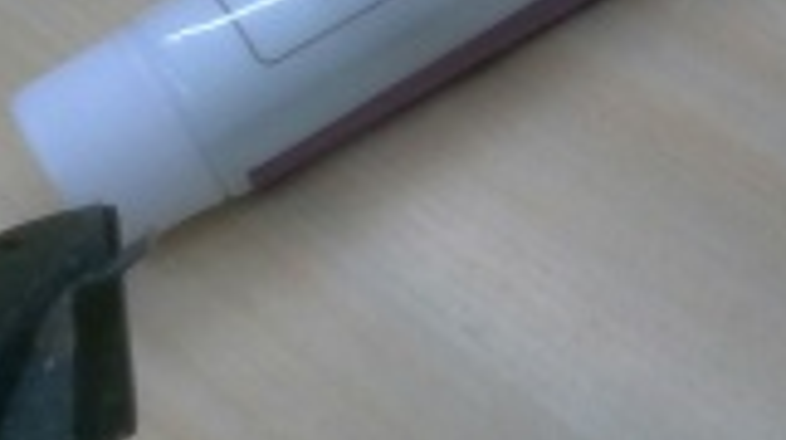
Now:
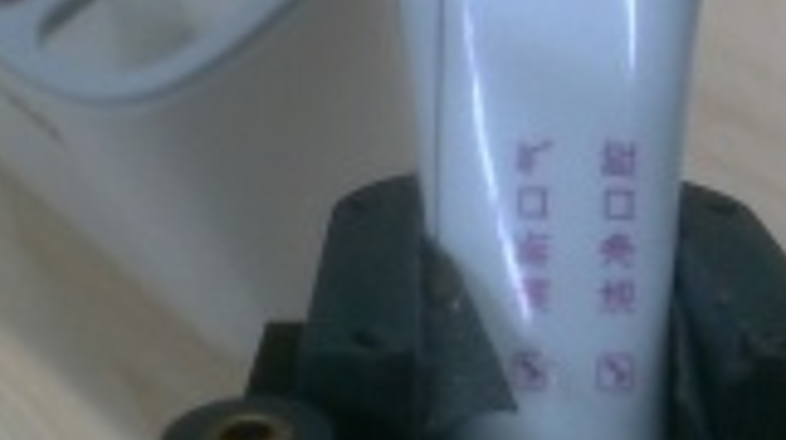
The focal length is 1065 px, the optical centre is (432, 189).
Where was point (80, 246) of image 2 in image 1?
out of view
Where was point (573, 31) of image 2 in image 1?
out of view
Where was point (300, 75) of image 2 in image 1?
out of view
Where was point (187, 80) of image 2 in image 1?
out of view
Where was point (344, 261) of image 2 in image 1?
on the gripper
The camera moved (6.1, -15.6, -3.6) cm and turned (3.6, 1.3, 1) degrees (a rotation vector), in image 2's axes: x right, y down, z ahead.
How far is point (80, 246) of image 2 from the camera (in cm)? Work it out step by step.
Match in image 1: out of view, so can't triangulate
Estimated depth ≈ 30.0 cm
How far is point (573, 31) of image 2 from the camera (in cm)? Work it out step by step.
Match in image 1: out of view, so can't triangulate
Estimated depth ≈ 8.0 cm
